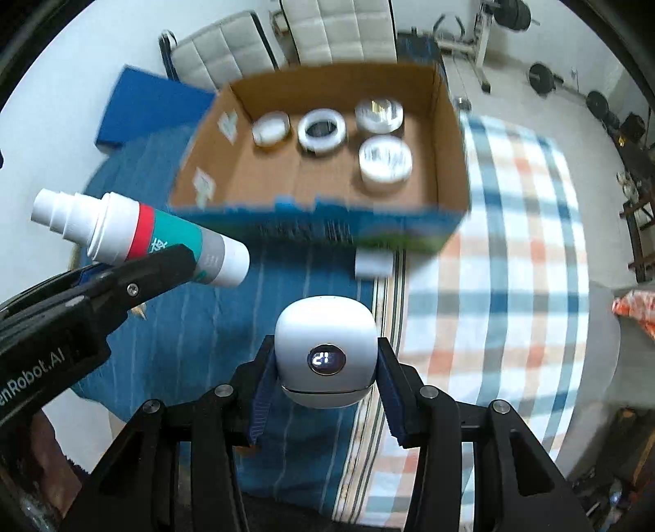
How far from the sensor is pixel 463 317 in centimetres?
26.9

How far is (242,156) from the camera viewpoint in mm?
379

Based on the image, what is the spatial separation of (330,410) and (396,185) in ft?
0.94

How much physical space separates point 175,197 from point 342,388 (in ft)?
0.97

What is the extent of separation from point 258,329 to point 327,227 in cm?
16.4

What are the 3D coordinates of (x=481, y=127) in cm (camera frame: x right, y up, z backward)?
(25.9, 25.1, -30.4)

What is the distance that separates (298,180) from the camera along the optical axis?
0.35 m

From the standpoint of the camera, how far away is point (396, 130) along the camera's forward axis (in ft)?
0.93

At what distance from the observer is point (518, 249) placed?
265 millimetres

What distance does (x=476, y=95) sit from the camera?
1.07 metres

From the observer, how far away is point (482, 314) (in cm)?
26.4

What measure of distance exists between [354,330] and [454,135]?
0.804ft

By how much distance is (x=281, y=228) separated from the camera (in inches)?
10.52

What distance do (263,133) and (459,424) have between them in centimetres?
42.3

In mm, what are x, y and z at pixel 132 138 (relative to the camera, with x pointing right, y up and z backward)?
(-589, 426, -510)

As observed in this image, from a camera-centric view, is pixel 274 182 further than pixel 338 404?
Yes

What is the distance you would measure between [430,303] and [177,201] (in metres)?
0.34

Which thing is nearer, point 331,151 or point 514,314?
point 514,314

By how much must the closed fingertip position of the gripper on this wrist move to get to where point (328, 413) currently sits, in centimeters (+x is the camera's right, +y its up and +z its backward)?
(0.3, -13.1, -15.0)

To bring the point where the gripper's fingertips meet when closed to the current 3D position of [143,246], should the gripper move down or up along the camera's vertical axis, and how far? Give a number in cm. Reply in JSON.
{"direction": "up", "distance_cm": 5.1}

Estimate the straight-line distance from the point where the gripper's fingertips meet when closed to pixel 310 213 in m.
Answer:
0.13

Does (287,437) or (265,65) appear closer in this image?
(287,437)

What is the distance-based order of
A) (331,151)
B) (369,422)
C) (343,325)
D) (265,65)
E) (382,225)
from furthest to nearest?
(265,65) > (331,151) > (369,422) > (382,225) > (343,325)

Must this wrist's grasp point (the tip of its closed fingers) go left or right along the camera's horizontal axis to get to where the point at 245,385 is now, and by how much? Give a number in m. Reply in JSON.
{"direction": "left", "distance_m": 0.028}

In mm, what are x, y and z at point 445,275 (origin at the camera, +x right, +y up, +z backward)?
(145, 3, -282)

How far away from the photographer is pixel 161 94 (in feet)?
1.74

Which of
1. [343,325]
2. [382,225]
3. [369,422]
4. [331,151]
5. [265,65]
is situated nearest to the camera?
[343,325]
